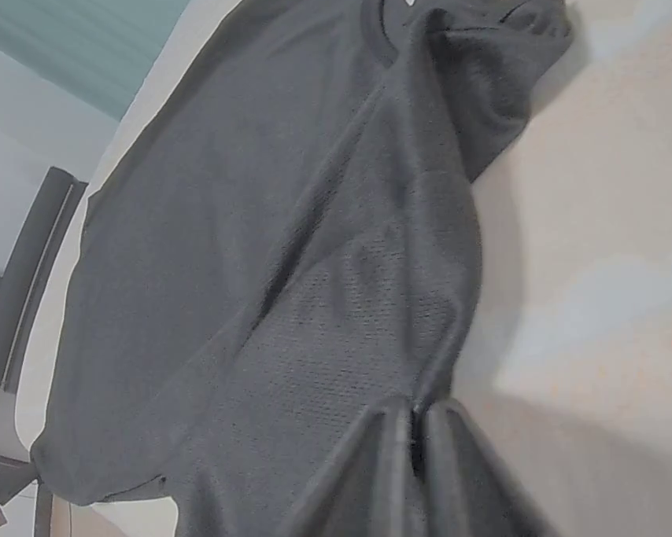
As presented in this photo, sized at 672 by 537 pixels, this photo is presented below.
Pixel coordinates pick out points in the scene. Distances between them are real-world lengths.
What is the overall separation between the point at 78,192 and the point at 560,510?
255.7 cm

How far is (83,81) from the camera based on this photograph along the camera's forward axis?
6.924ft

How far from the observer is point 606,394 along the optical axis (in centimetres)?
7.8

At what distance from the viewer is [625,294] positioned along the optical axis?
0.080m

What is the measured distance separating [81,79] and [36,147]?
477mm

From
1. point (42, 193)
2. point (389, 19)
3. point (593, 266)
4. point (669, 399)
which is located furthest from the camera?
point (42, 193)

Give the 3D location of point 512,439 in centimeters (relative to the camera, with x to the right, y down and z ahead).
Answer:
(4.2, 4.4, 9.3)

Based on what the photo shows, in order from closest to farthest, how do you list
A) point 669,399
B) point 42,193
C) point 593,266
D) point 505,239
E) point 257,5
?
point 669,399 < point 593,266 < point 505,239 < point 257,5 < point 42,193

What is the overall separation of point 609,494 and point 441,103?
0.376 feet

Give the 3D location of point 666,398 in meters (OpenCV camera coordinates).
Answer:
(0.067, 0.030, 0.068)

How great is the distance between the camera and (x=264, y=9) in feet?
1.091

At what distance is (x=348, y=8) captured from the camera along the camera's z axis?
222 mm

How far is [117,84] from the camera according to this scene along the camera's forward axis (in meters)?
2.131

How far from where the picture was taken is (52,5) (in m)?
1.618

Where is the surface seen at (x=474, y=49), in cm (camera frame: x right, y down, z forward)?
(4.4, -7.0, 11.4)

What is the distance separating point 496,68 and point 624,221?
63mm

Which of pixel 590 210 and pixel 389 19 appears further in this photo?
pixel 389 19

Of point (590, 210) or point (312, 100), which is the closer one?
point (590, 210)

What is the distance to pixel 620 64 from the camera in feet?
0.304

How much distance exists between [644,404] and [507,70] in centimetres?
10.2

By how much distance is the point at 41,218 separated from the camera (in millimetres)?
2001

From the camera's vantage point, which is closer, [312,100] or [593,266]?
[593,266]

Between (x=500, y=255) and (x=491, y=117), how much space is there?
0.044m
